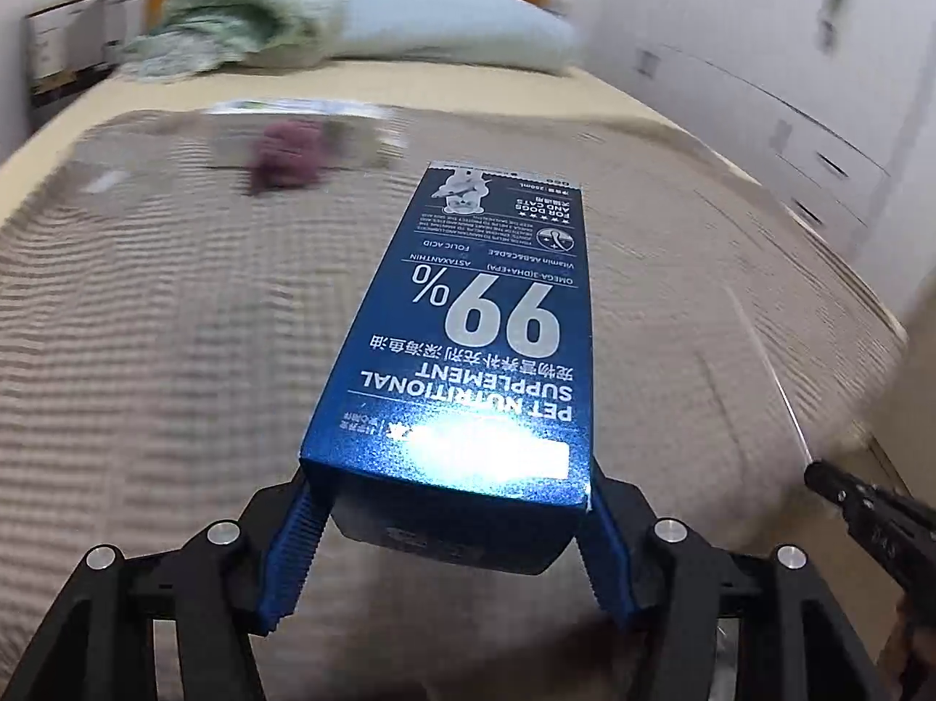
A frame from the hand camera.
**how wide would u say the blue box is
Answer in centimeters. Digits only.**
5.4

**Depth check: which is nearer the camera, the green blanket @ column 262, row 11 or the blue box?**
blue box

